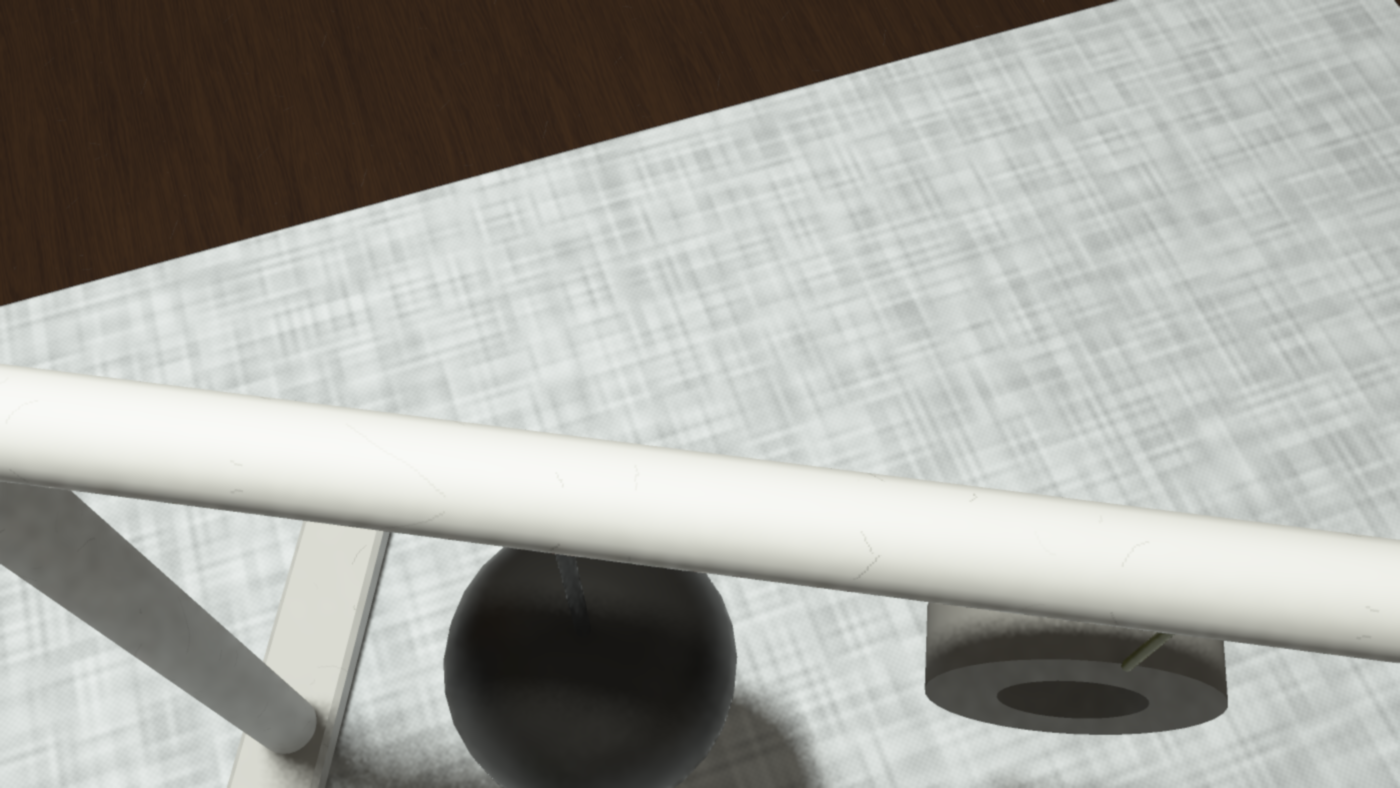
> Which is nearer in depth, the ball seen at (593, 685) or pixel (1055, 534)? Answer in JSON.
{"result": "pixel (1055, 534)"}
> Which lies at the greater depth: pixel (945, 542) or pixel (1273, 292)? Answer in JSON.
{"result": "pixel (1273, 292)"}
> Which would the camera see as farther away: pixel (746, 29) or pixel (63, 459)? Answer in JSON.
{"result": "pixel (746, 29)"}
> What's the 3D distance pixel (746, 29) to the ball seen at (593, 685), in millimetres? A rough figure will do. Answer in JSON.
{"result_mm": 1452}
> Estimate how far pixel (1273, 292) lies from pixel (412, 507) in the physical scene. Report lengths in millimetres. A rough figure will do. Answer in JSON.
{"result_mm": 437}
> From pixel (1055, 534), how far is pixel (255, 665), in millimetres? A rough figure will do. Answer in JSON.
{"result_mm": 262}
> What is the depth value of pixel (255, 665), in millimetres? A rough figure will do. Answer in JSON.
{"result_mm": 376}
